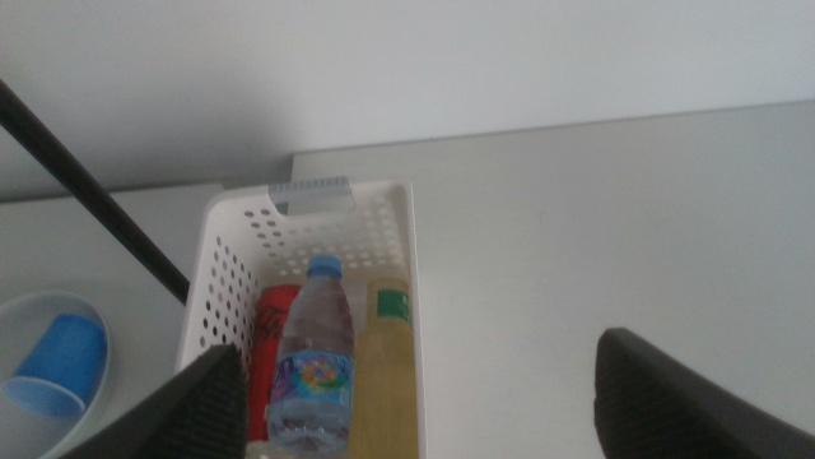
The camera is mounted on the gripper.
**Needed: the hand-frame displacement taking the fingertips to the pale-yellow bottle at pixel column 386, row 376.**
2.1cm to the left, 20.7cm down, 28.3cm forward.

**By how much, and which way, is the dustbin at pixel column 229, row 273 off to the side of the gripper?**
15.8cm to the left.

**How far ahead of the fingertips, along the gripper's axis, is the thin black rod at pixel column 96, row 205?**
27.9cm.

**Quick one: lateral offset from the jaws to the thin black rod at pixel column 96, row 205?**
21.7cm to the left.

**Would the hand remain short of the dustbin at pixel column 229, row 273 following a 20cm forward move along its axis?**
Yes.

